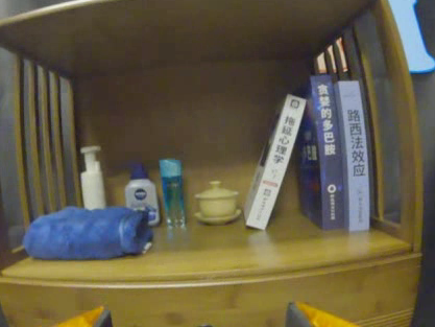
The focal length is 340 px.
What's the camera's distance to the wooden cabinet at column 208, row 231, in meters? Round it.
0.57 m
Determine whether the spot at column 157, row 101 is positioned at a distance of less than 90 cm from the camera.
Yes
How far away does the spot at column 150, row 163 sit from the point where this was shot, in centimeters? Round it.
71 cm
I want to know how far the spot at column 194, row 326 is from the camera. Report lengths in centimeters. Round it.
35 cm
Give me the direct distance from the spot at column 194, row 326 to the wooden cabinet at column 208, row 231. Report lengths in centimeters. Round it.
24 cm
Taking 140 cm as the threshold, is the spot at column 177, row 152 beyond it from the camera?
No
